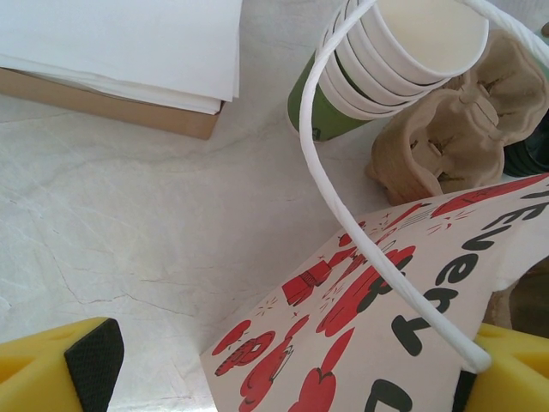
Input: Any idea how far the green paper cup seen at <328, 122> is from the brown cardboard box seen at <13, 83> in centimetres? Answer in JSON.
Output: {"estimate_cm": 25}
